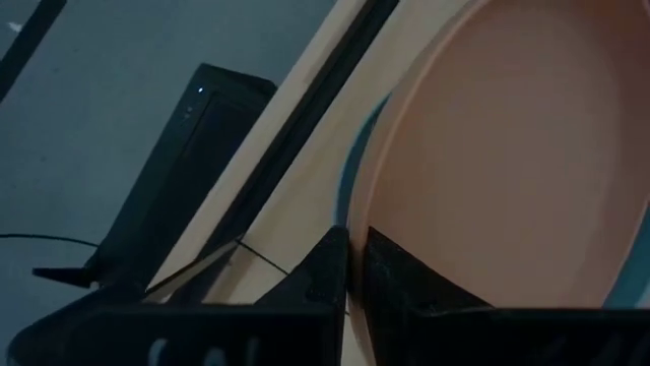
| distance camera to the surface at x=604, y=54 (cm) | 13.9 |
| the surface at x=423, y=27 depth value (cm) | 21.0 |
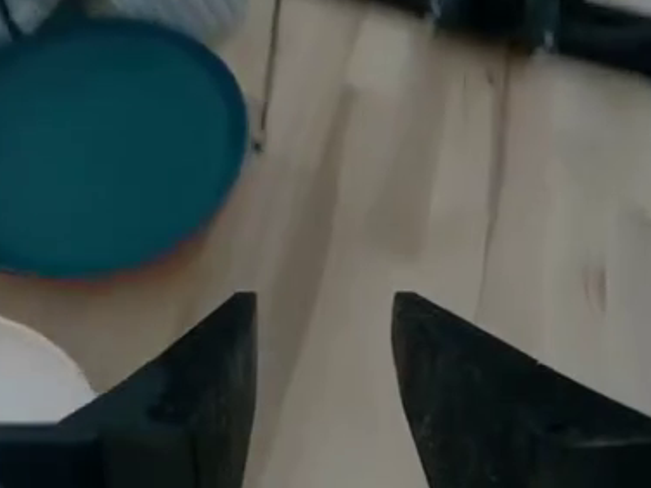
| distance camera to the surface at x=644, y=244 (cm) | 46.3 |
| the surface at x=599, y=379 depth value (cm) | 39.8 |
